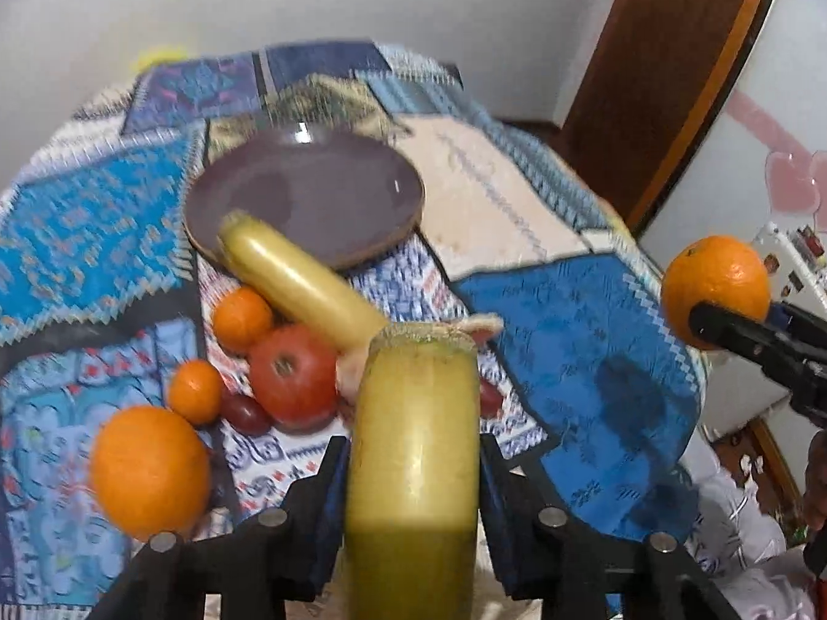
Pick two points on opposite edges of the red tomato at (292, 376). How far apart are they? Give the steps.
Real span ≈ 5.1 cm
Edge pixels: (290, 325), (295, 431)
Span in pixels = √((295 - 290)² + (431 - 325)²) = 106 px
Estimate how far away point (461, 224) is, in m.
0.304
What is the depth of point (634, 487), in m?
0.186
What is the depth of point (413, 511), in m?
0.089
